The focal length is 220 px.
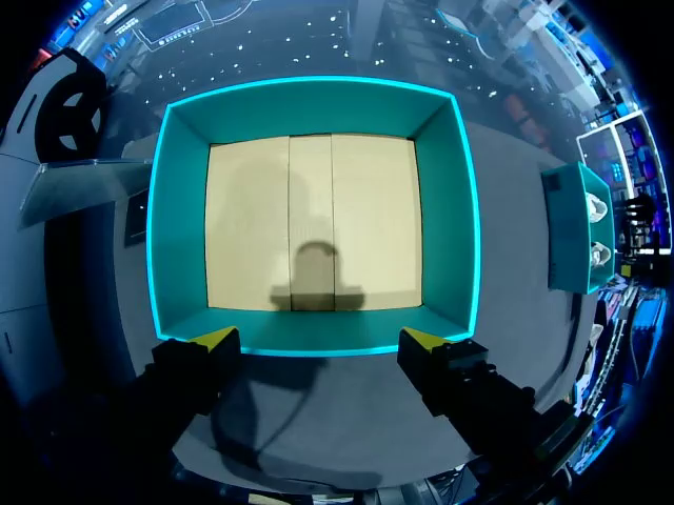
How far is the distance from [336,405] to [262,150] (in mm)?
466

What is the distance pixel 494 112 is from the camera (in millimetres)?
345

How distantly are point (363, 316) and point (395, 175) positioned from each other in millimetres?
225

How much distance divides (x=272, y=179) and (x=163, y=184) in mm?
167

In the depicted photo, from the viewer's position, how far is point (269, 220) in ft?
1.083

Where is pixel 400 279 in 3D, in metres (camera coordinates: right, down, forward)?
(0.113, 0.044, 0.340)

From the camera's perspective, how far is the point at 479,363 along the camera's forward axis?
6.2 cm

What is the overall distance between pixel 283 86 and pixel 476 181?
36.9cm

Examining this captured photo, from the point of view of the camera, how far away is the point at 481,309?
350mm

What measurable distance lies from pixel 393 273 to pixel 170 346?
319 mm

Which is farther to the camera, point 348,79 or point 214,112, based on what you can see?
point 214,112

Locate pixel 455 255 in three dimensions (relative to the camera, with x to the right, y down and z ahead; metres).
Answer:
(0.157, 0.004, 0.246)

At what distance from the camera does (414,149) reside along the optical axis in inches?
13.16

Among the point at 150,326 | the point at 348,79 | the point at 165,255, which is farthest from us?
the point at 150,326

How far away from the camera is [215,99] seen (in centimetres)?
20.0

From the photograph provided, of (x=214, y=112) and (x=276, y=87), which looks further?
(x=214, y=112)

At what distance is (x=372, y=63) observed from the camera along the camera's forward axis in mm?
332

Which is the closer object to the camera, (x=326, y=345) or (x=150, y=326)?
(x=326, y=345)

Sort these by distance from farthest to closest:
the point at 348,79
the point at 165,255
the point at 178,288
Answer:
1. the point at 178,288
2. the point at 165,255
3. the point at 348,79

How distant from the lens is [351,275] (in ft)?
1.106

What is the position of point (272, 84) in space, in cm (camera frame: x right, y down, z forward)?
(-6.5, -19.0, 19.6)

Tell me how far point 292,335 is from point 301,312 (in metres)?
0.090

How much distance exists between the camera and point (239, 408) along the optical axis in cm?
33.7
